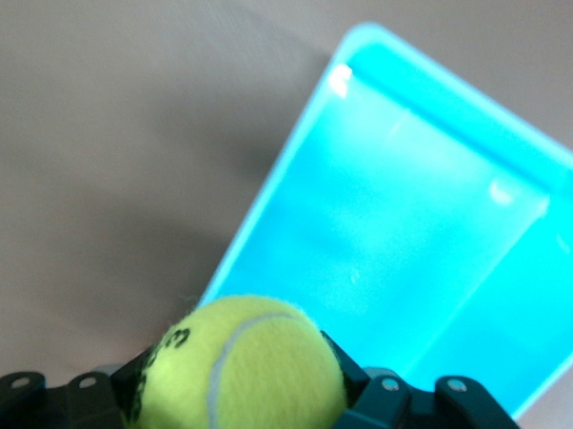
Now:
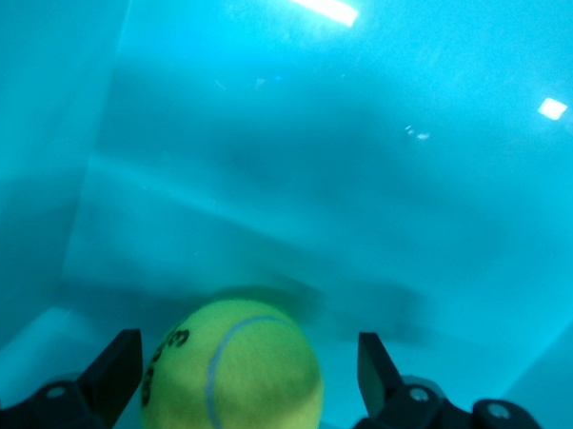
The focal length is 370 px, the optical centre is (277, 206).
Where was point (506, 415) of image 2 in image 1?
on the gripper
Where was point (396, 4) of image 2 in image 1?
[347, 227]
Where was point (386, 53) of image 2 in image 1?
[343, 242]
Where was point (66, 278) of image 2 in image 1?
hidden
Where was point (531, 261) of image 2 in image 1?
[403, 324]
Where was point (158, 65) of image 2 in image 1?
[254, 240]
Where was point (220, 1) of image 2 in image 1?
[282, 221]
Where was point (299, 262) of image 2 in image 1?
hidden
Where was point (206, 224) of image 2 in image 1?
hidden
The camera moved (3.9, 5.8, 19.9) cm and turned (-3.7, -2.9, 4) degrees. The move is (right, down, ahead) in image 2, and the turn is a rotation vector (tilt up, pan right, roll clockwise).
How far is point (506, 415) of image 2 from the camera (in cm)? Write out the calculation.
Same point in image 1: it moves with the camera, so can't triangulate
Depth by eye ≈ 9.3 cm
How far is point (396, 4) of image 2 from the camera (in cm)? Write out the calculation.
Same point in image 1: (347, 227)
Lens distortion: small
Without the rotation = (347, 227) rotated by (3.7, 2.9, -4) degrees = (367, 198)
Parallax in y = 198 - 4 = 194 px
Pixels from centre = 198 - 206 = -8 px
Depth = (focal length * move down - pixels from centre * move ahead) / parallax = (370 * 5.8 - (-8) * 19.9) / 194 = (2146 - (-159.2)) / 194 = 2305.2 / 194 = 11.9 cm
